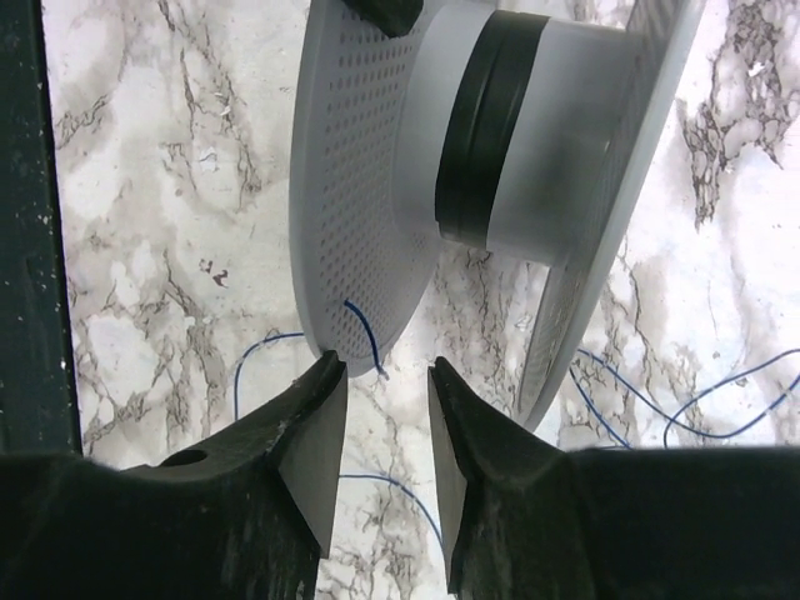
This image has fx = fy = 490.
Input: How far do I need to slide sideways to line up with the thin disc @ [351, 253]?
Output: left by 0.4 inches
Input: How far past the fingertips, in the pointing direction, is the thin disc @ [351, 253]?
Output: 0.8 inches
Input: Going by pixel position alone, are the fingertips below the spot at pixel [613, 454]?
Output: no
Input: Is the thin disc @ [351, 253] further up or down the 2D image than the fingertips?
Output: up
